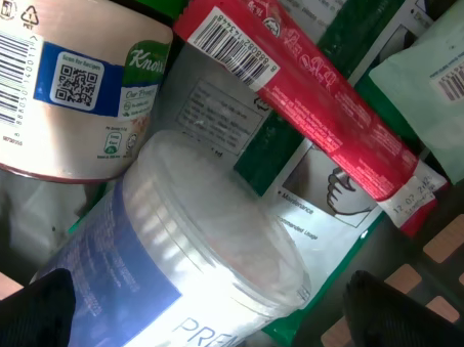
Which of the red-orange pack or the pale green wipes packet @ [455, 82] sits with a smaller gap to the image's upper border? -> the red-orange pack
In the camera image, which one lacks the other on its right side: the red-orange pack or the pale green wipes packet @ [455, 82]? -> the pale green wipes packet
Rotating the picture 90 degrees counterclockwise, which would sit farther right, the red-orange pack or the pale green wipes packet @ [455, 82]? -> the pale green wipes packet
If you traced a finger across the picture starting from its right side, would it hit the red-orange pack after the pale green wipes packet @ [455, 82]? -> yes
